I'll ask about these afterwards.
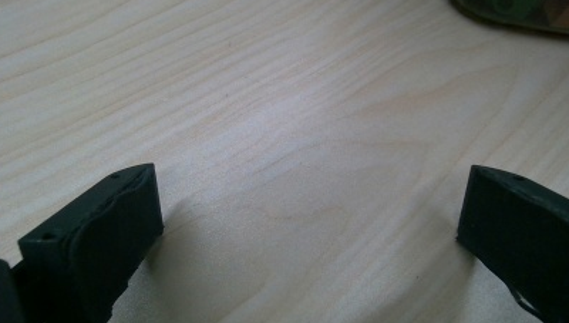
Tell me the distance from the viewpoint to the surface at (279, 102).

Looks like 11.7 centimetres.

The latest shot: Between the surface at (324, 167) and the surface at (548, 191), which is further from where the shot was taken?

That's the surface at (324, 167).

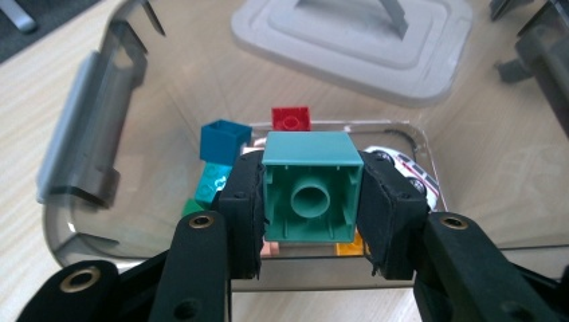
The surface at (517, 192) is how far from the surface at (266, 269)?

Approximately 24.8 centimetres.

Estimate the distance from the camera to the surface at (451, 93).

I'd estimate 28.3 centimetres.

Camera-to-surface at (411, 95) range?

The camera is 27.0 centimetres from the surface at (411, 95).

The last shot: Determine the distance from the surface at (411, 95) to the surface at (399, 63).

Roughly 4.3 centimetres.

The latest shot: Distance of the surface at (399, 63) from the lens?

The surface at (399, 63) sits about 29.1 centimetres away.

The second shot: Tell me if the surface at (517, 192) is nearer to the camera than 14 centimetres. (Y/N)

N

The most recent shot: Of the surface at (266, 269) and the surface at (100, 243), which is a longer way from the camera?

The surface at (100, 243), by depth.

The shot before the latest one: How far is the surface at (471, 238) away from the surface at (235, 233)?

Around 6.6 centimetres, point to point.

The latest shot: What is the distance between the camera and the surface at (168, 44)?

About 18.3 centimetres.

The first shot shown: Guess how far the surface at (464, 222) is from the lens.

Depth: 8.6 centimetres.

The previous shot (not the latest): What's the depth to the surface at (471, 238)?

I'd say 8.1 centimetres.

